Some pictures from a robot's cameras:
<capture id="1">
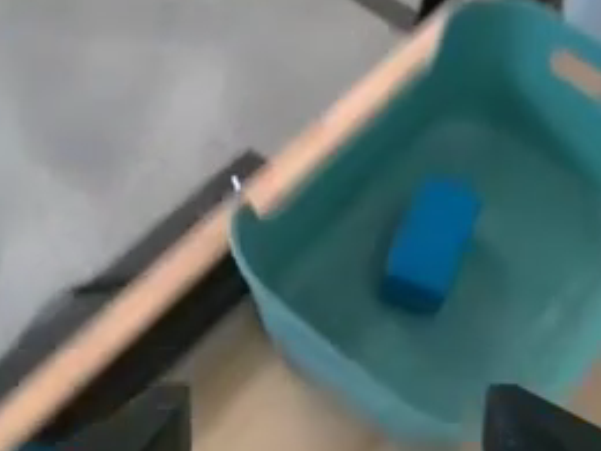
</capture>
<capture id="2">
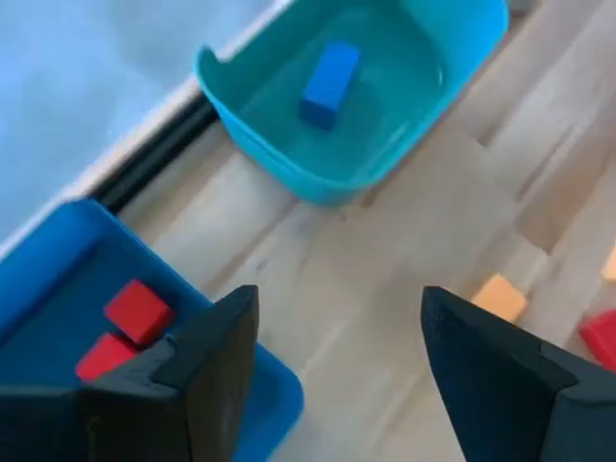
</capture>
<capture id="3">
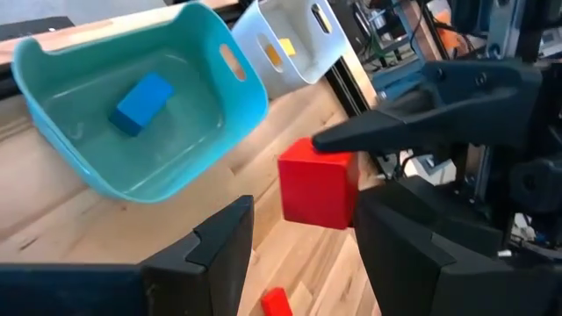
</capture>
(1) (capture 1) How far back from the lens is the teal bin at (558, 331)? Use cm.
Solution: 36.0 centimetres
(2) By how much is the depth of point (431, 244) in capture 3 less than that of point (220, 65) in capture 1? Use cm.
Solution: 149.1 centimetres
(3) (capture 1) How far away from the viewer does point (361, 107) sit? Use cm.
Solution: 42.6 centimetres
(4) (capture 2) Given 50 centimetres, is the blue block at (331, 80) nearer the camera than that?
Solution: yes
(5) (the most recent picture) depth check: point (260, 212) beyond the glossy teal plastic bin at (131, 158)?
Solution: yes
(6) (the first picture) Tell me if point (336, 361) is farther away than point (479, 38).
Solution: no
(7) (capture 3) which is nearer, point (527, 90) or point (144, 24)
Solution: point (527, 90)
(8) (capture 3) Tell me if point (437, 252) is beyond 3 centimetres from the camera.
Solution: yes
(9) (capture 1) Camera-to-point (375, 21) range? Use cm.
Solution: 165.2 centimetres
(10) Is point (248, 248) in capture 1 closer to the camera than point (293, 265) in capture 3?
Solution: yes
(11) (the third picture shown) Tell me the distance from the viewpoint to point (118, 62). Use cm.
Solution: 29.1 centimetres
